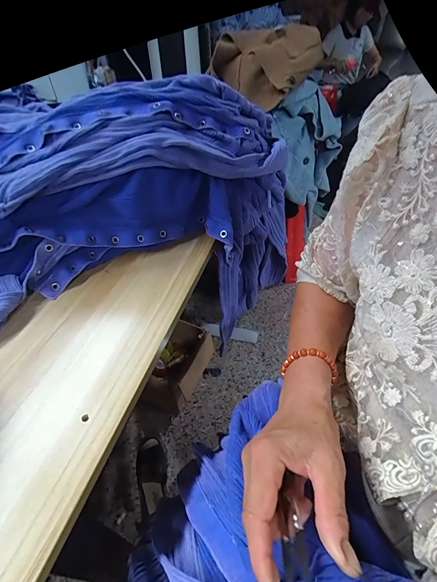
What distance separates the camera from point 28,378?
34.7cm

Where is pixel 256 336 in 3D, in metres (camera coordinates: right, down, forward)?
(0.155, 0.185, 1.260)

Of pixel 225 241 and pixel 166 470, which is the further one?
pixel 166 470

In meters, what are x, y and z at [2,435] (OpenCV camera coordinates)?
(-0.213, 0.143, 0.306)

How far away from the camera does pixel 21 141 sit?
420 mm

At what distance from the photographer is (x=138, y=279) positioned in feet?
1.529

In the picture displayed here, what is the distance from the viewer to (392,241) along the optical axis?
23.6 centimetres

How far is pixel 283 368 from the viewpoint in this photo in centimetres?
34.0

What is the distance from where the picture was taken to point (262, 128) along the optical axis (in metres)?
0.546

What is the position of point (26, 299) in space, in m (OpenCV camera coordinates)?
(-0.268, 0.011, 0.433)

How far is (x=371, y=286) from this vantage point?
24.4cm

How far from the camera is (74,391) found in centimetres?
33.9

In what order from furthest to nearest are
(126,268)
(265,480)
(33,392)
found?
(126,268) > (33,392) > (265,480)

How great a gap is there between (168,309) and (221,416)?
73.4 centimetres

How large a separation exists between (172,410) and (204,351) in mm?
233

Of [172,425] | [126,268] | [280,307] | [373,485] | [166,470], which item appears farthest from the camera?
[280,307]

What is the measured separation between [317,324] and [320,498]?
17.0 centimetres

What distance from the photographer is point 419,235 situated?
22.0 cm

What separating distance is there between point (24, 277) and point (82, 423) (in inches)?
9.37

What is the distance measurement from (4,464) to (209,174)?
428 mm

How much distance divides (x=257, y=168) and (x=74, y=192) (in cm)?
27.8

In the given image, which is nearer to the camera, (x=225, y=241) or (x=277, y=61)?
(x=225, y=241)

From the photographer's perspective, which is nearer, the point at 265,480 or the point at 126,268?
the point at 265,480
